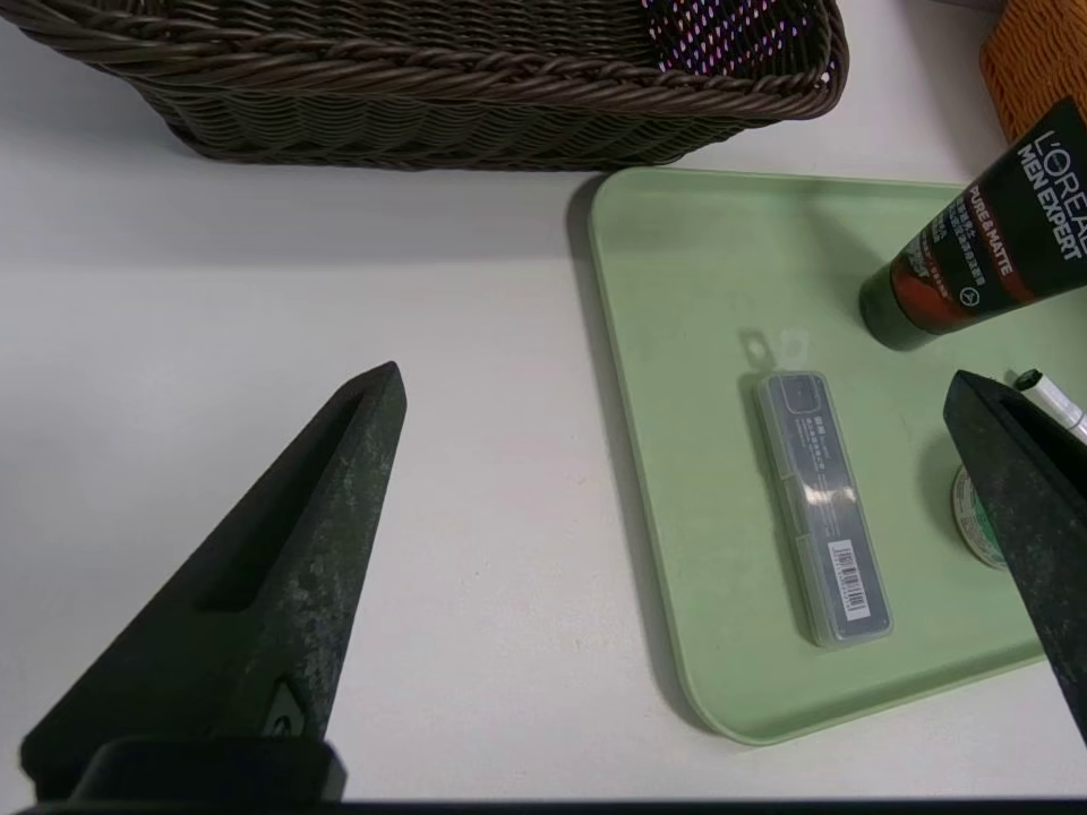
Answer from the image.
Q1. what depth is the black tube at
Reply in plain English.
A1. 31.9 centimeters from the camera.

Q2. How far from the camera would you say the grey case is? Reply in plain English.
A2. The depth is 32.7 centimeters.

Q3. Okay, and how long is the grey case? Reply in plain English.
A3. Roughly 12.5 centimeters at its longest.

